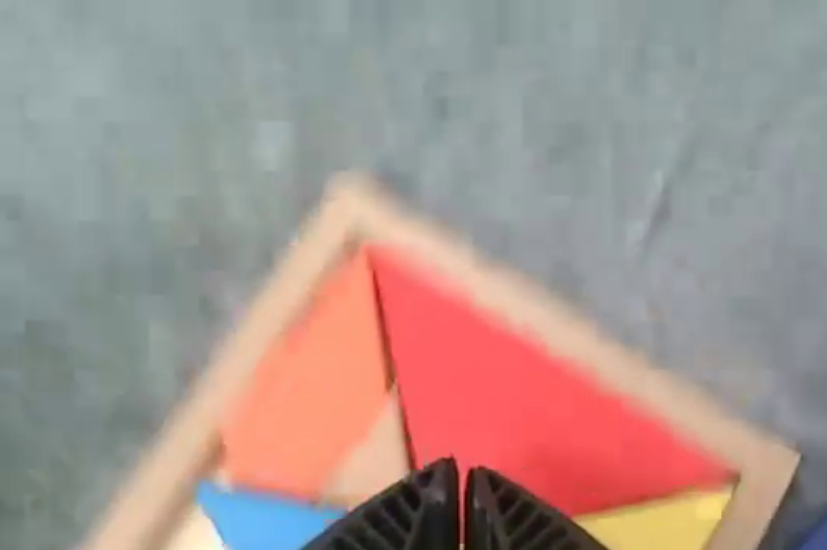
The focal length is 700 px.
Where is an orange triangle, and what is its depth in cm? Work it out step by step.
Location: (316, 396)
Opposite edges: (243, 485), (378, 316)
Apparent size = sqrt((378 - 243)**2 + (485 - 316)**2) = 216 px
Real size ~ 4.6 cm
Depth = focal length * real size / apparent size = 700 * 4.6 / 216 = 14.9 cm
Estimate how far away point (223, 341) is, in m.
0.166
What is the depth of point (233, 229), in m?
0.172
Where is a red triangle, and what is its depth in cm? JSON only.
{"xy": [488, 400], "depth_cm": 15.5}
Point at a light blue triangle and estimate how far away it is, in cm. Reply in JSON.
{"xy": [265, 529], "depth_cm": 14.4}
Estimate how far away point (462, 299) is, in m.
0.160
